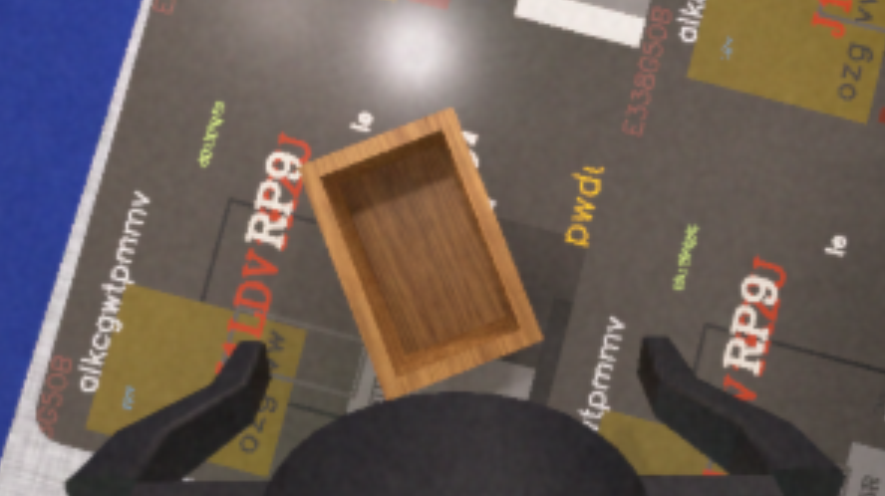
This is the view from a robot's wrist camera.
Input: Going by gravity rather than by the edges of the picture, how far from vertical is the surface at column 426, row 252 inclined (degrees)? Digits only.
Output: 90
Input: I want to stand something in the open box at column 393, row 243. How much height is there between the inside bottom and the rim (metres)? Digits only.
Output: 0.042
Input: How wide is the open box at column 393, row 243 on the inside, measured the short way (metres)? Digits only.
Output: 0.051
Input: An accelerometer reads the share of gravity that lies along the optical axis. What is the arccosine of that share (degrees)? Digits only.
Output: 2
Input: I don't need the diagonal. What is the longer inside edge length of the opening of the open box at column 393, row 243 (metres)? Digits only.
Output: 0.082
